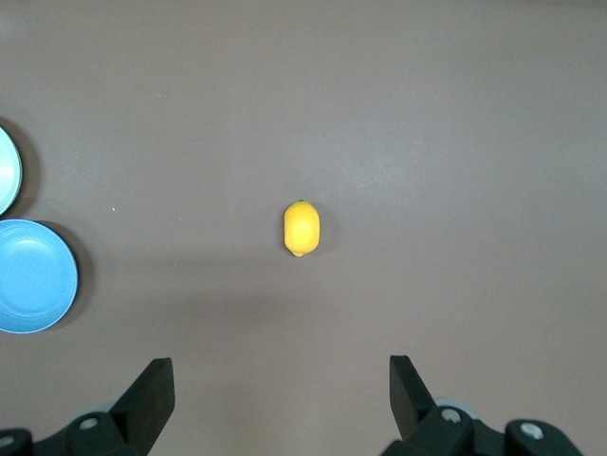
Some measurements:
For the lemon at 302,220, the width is 2.1 inches.
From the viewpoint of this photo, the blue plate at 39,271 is 25.2 inches away.
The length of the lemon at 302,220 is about 3.4 inches.
